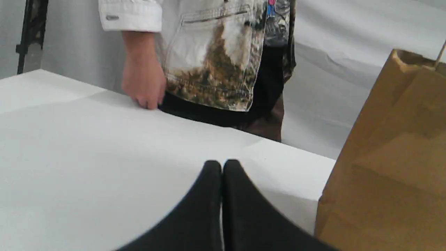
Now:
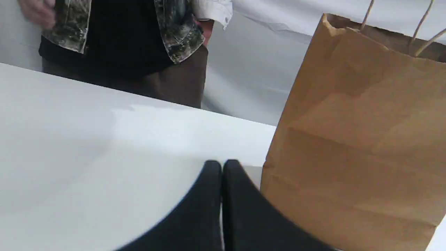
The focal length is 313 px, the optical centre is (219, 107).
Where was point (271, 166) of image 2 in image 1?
[329, 201]
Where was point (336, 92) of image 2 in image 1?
[407, 131]
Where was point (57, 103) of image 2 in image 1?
[124, 120]
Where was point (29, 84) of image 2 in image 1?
[100, 101]
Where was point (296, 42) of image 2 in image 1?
[355, 72]
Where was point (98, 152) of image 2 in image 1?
[159, 171]
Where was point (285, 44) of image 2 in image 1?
[343, 73]
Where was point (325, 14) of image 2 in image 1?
[395, 50]
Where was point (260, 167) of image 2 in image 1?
[315, 201]
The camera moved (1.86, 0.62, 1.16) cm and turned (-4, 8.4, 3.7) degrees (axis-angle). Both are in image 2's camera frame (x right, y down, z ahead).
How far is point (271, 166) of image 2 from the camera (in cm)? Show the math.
Match in image 1: (329, 201)
Lens distortion: small
Corrected for the turn = (329, 201) rotated by (4, -8.4, -3.7) degrees = (283, 169)
Parallax in x = 283 - 271 = 12 px
Pixels from centre = 283 - 219 = 64 px
Depth = (focal length × move right - pixels from centre × move ahead) / parallax = (313 × 1.86 - 64 × 1.16) / 12 = (582.18 - 74.24) / 12 = 507.94 / 12 = 42.3 cm
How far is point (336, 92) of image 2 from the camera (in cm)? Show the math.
Match in image 1: (407, 131)
Lens distortion: small
Corrected for the turn = (407, 131) rotated by (4, -8.4, -3.7) degrees = (349, 98)
Parallax in x = 349 - 336 = 13 px
Pixels from centre = 349 - 219 = 130 px
Depth = (focal length × move right - pixels from centre × move ahead) / parallax = (313 × 1.86 - 130 × 1.16) / 13 = (582.18 - 150.8) / 13 = 431.38 / 13 = 33.2 cm
